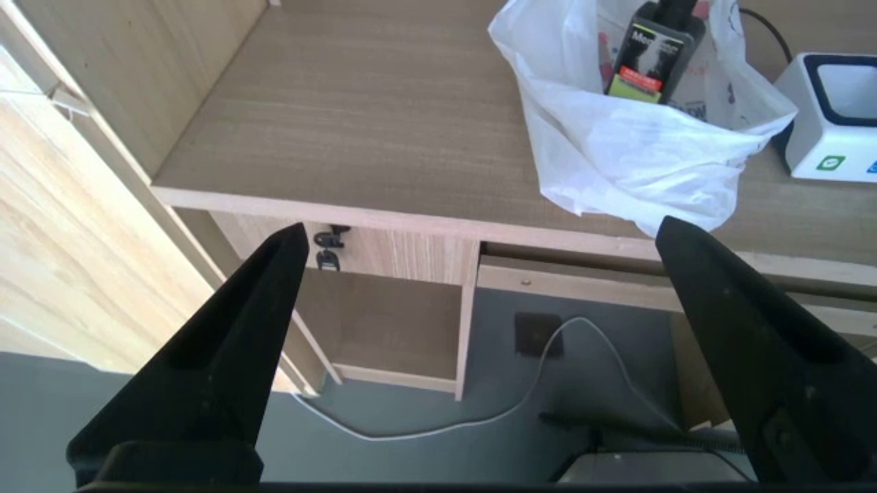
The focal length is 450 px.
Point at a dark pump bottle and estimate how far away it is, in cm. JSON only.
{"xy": [665, 32], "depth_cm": 36.9}
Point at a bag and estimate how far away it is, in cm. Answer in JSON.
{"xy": [640, 162], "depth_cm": 31.5}
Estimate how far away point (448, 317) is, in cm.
89.1
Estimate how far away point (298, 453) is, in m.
0.849
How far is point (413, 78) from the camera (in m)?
0.467
